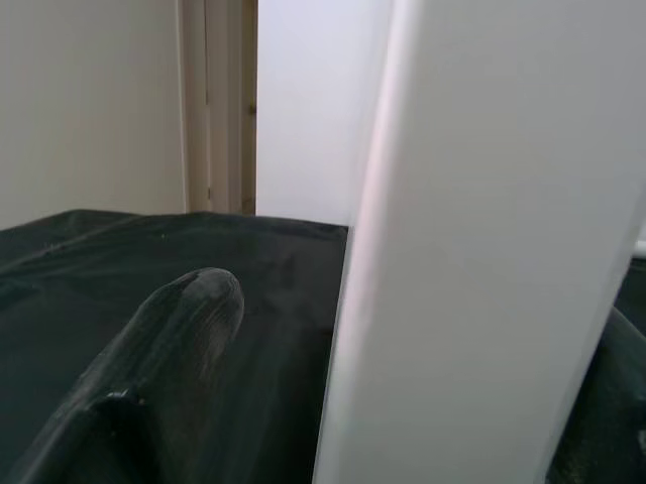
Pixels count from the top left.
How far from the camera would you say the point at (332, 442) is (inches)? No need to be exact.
about 3 inches
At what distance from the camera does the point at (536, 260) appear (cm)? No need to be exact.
about 6 centimetres
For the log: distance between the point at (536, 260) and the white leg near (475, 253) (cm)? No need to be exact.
about 1 centimetre
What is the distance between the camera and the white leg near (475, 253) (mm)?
about 61 millimetres
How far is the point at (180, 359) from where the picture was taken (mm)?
about 66 millimetres
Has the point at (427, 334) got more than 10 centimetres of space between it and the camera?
no
